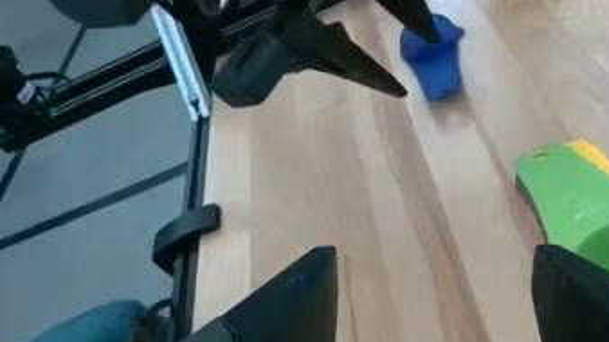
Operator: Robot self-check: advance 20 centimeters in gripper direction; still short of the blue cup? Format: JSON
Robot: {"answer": true}
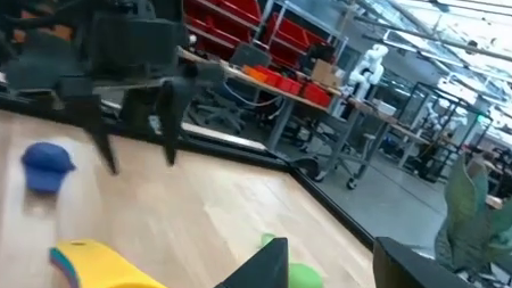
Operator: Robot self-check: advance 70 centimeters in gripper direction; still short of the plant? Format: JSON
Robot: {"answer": false}
